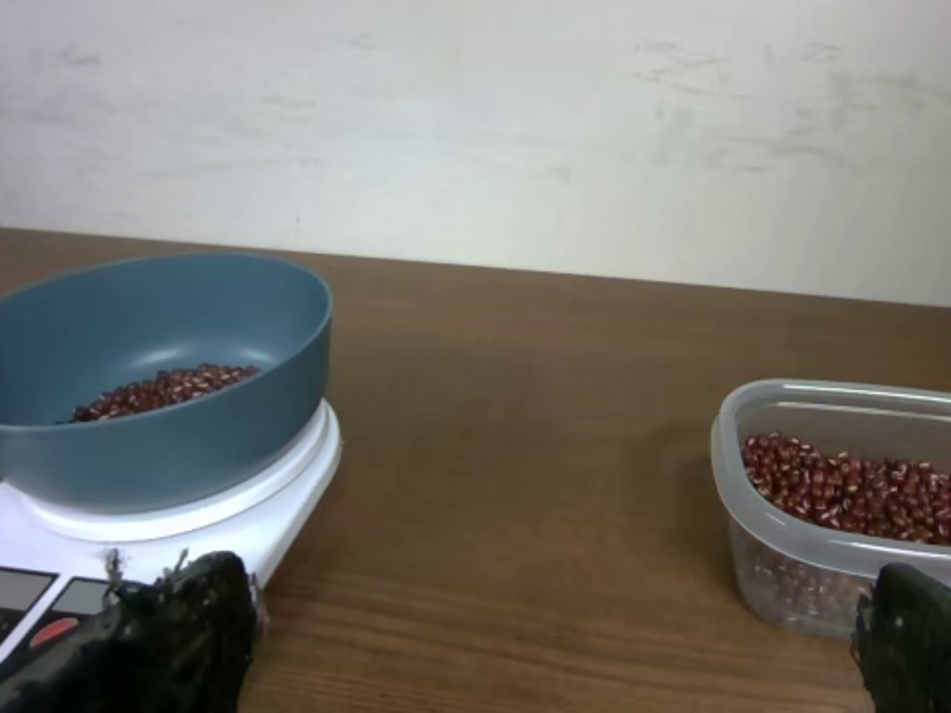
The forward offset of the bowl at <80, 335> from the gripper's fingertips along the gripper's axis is 0.242 metres.
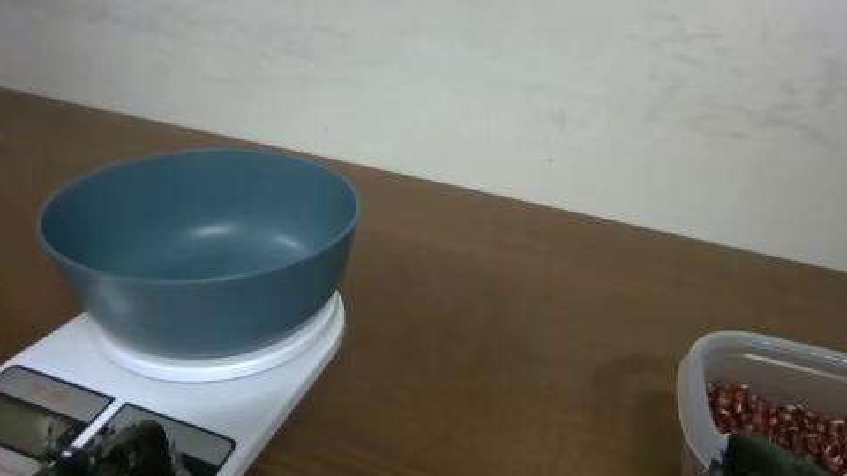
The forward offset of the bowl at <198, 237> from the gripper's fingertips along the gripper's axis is 0.288 metres.
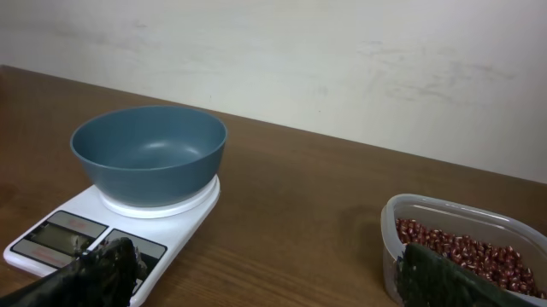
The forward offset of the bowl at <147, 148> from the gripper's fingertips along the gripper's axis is 0.287 metres.
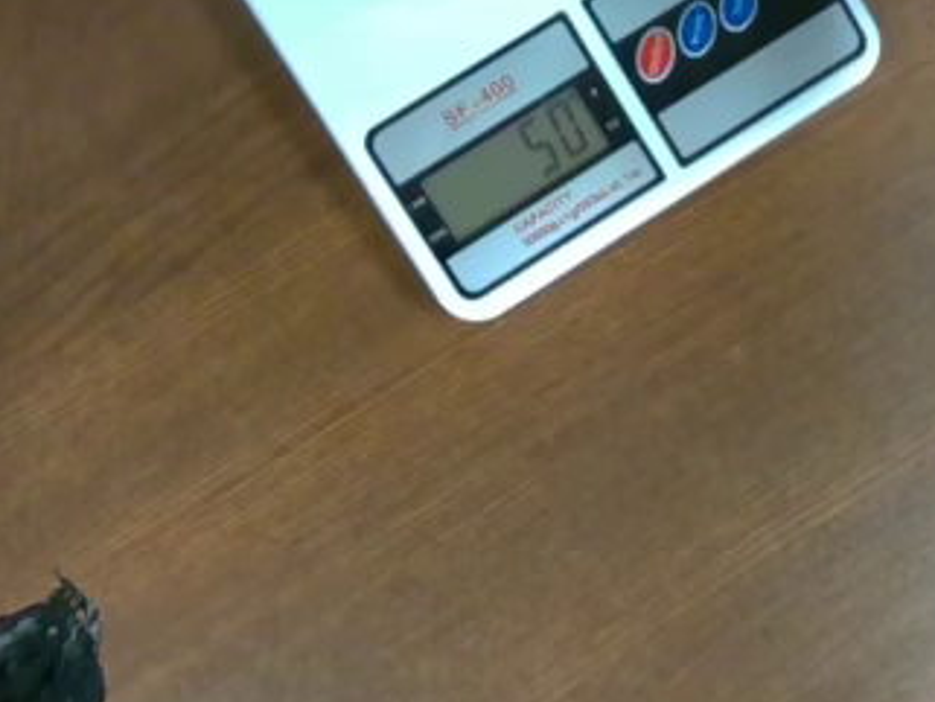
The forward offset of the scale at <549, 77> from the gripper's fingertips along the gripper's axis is 0.203 metres.
